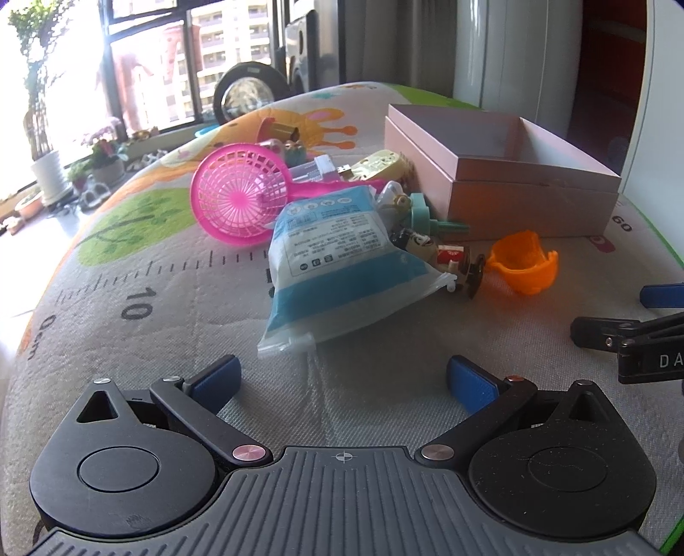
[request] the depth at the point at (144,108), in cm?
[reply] Somewhere near 196.1 centimeters.
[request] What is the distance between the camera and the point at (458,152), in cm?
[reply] Approximately 38.2 centimeters.
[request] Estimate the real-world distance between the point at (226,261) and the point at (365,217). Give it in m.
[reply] ~0.107 meters
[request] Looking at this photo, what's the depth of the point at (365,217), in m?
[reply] It's about 0.176 meters away.
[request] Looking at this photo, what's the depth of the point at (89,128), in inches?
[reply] About 67.0 inches from the camera.
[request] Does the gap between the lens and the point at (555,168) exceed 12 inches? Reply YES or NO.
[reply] NO
